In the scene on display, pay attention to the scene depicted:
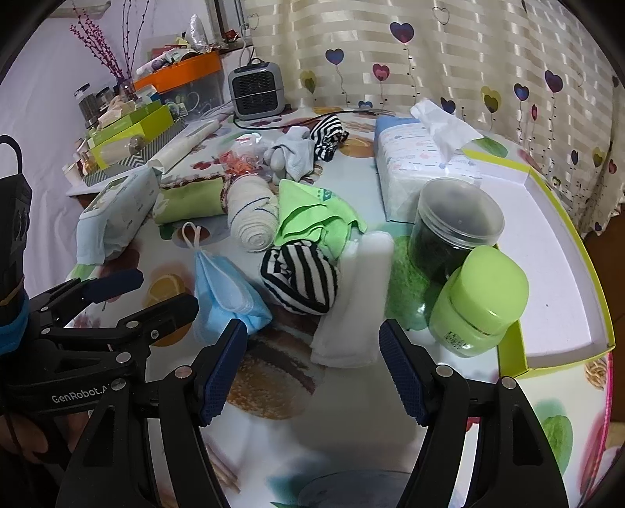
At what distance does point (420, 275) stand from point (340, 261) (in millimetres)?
68

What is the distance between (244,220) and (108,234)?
0.189 meters

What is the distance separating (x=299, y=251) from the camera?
0.172 meters

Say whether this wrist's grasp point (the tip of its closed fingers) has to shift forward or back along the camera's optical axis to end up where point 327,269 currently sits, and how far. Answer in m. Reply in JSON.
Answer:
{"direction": "forward", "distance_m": 0.035}

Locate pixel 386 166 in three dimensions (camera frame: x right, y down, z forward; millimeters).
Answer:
(66, -83, 191)

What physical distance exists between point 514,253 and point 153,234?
41.7 centimetres

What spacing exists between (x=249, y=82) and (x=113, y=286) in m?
0.477

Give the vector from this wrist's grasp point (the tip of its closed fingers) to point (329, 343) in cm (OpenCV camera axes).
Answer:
(1.1, 1.3, 1.2)

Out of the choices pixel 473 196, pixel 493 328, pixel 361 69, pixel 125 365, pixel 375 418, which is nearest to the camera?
pixel 125 365

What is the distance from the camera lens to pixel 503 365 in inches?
4.68

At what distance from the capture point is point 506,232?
0.198m

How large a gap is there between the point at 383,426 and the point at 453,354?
0.230 feet

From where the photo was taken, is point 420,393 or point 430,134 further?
point 430,134

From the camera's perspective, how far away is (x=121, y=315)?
7.39 inches

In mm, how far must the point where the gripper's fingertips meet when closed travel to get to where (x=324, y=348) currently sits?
23

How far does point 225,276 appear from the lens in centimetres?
16.7

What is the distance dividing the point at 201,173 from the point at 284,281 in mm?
276

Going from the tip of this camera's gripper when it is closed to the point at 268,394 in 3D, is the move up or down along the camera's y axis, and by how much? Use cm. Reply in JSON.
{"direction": "down", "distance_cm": 5.1}

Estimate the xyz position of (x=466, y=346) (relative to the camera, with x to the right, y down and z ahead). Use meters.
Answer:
(0.095, 0.051, 0.118)

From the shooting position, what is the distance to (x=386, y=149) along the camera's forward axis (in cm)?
20.1

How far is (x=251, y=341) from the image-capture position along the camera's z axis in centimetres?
16.5

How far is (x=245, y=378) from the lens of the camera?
14.8 cm

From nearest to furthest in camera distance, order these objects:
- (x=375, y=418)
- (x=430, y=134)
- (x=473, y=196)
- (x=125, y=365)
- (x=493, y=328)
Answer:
(x=125, y=365)
(x=493, y=328)
(x=375, y=418)
(x=473, y=196)
(x=430, y=134)

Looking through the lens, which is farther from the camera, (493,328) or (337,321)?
(337,321)

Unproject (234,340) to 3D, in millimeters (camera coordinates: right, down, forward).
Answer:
(-33, 34, 98)

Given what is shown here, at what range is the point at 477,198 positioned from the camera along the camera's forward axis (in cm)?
14.7
